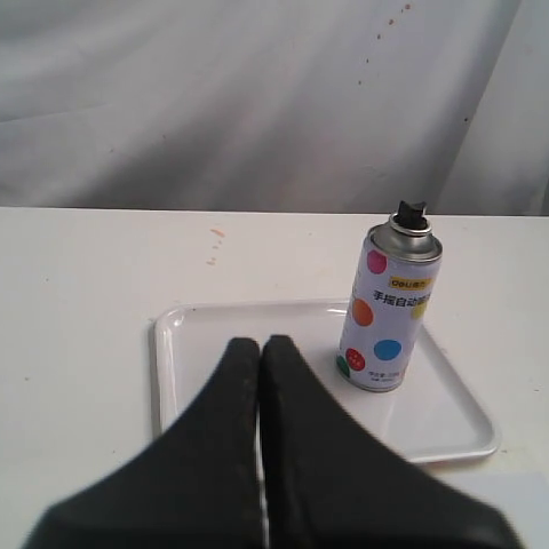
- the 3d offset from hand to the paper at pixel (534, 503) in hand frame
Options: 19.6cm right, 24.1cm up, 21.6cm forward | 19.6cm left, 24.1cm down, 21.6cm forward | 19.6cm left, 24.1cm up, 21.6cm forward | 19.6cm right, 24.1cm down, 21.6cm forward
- 19.6cm right, 24.1cm down, 21.6cm forward
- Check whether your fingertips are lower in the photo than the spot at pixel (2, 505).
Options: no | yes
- no
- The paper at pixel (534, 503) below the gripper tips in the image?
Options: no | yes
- yes
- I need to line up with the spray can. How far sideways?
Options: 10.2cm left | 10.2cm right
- 10.2cm right
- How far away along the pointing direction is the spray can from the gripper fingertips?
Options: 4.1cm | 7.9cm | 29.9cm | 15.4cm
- 29.9cm
